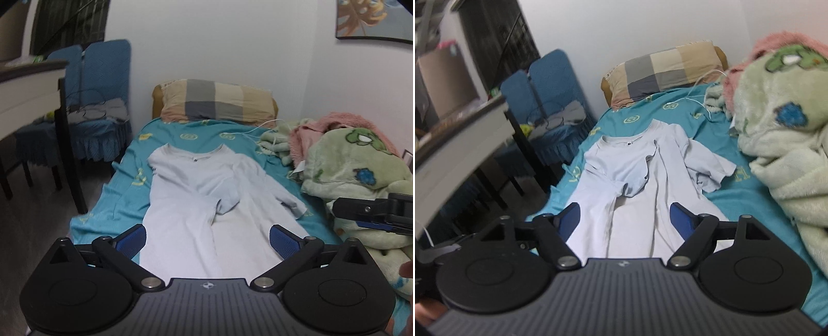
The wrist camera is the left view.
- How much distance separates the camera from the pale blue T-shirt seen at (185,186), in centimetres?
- About 46.1 cm.
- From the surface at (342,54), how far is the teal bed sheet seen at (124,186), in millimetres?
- About 1396 mm.
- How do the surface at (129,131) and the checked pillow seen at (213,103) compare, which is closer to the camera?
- The checked pillow seen at (213,103).
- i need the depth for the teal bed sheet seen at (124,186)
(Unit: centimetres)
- About 48.1 cm.
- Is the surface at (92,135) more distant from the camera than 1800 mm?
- No.
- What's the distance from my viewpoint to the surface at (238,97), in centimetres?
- About 108.6 cm.
